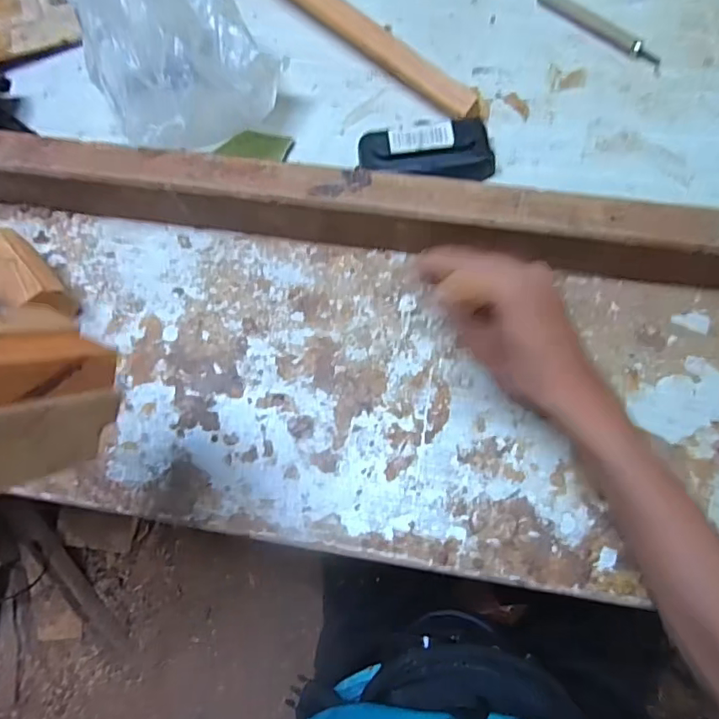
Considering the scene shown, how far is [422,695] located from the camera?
1.274 ft

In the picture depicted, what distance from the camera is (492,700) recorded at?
0.368m

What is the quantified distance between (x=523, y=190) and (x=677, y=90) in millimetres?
209

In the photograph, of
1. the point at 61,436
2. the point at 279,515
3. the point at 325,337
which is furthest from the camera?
the point at 325,337

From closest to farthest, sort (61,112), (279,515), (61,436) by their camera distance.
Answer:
(61,436) → (279,515) → (61,112)

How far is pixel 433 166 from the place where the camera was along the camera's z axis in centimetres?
44.9

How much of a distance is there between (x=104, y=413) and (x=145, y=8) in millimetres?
295

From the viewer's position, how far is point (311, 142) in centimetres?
49.8

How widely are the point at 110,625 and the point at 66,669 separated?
129 millimetres

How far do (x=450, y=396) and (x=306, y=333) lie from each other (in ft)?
0.393

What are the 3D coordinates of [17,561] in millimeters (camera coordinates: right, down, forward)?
(-699, 424, 1113)

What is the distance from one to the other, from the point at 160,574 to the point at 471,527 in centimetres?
95.4

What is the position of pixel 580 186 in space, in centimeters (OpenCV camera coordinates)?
(18.1, -13.6, 44.6)

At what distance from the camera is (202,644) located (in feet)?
3.411

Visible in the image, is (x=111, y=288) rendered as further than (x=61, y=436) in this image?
Yes

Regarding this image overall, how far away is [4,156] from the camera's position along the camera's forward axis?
45.3 cm

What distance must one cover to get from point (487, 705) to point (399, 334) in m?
0.293

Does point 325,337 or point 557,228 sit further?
point 325,337

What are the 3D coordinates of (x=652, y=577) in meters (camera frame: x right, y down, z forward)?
(0.169, 0.126, 0.280)

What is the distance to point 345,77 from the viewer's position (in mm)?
523

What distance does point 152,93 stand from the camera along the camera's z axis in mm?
425

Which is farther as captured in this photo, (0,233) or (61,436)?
(0,233)

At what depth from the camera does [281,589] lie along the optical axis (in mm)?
1076
